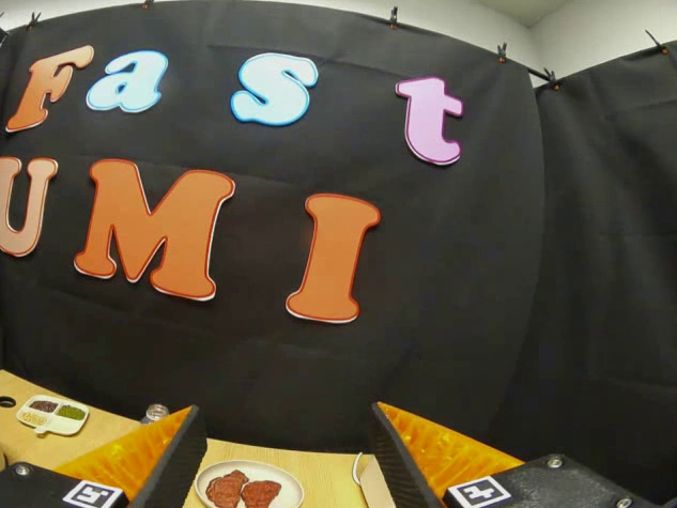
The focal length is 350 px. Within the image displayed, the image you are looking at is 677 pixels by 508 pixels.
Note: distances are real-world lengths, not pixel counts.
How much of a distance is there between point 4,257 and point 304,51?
1.004 m

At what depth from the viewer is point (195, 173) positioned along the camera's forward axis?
0.674m

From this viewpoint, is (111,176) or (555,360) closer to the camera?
(111,176)

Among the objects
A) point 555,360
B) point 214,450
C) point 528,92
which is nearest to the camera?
point 214,450

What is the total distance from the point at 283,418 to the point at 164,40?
3.741 ft

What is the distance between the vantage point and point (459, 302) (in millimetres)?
797

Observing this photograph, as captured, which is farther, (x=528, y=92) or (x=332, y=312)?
(x=528, y=92)

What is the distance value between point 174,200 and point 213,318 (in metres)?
0.302

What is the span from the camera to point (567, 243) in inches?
32.13

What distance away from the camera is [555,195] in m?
0.883

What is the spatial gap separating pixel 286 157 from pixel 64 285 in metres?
0.625

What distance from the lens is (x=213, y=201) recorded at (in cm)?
68.4

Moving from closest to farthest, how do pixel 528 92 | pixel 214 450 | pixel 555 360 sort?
pixel 214 450 < pixel 555 360 < pixel 528 92

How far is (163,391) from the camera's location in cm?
66.2

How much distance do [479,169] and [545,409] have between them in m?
0.734

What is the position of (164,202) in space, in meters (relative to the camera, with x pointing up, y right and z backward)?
(0.128, -0.371, -0.661)

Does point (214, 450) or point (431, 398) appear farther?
point (431, 398)

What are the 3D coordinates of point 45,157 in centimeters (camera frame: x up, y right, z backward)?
(28.2, -71.4, -58.4)

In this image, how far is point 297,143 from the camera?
2.387 feet

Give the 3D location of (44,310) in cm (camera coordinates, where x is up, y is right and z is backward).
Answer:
(-16.1, -70.8, -59.5)

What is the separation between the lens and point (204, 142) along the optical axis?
2.235 feet

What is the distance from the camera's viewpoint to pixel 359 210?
2.464 feet

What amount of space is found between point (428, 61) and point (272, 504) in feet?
4.097
